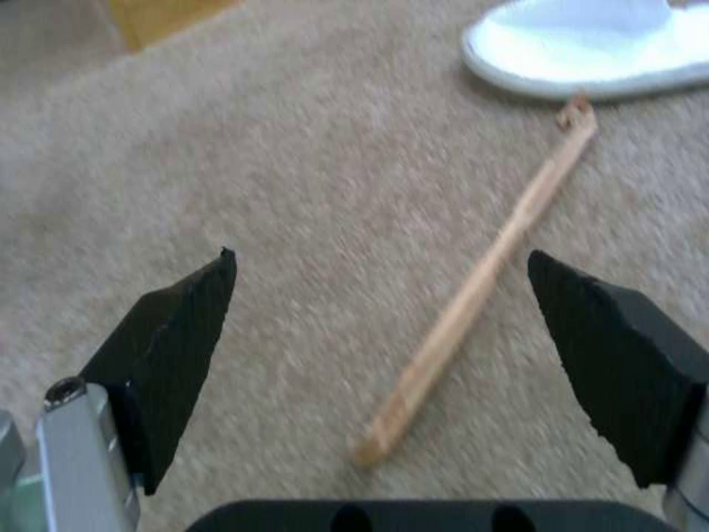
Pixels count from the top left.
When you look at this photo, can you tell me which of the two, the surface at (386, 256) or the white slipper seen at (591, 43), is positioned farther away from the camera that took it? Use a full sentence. Of the surface at (386, 256) and the white slipper seen at (591, 43), the one farther from the camera is the white slipper seen at (591, 43).
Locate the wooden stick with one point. (479, 280)
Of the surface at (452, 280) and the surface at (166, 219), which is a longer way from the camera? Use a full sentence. In terms of distance to the camera, between the surface at (452, 280) and the surface at (166, 219) the larger belongs to the surface at (166, 219).
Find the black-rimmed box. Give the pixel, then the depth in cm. I can't find the black-rimmed box in this picture.
